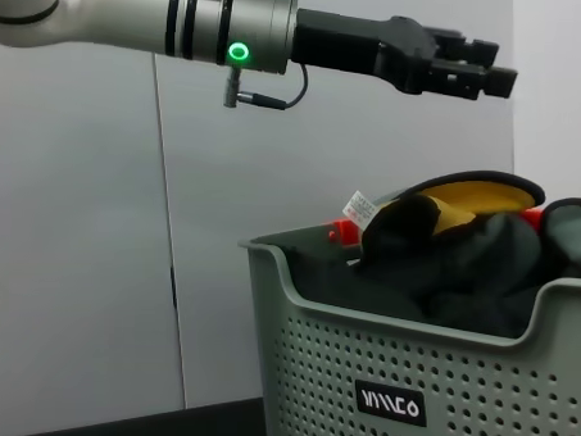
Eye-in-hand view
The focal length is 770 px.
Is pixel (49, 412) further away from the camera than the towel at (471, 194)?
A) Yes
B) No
A)
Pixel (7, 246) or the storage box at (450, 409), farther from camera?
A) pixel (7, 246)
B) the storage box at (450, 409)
A)
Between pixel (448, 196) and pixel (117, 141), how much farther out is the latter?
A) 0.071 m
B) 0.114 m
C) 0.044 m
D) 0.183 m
B)
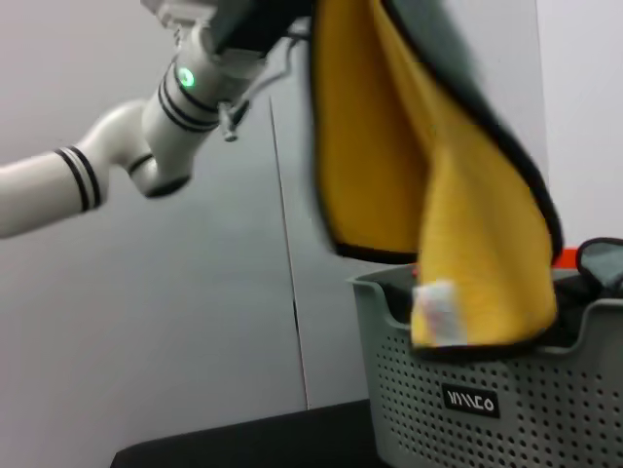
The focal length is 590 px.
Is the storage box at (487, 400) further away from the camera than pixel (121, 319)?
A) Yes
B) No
B)
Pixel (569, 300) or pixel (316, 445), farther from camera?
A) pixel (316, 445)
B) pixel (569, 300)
A)
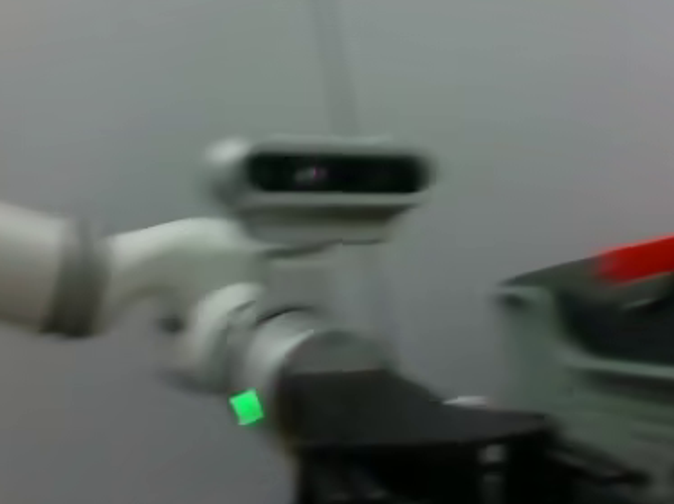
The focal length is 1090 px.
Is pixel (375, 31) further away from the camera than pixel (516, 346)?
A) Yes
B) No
A)
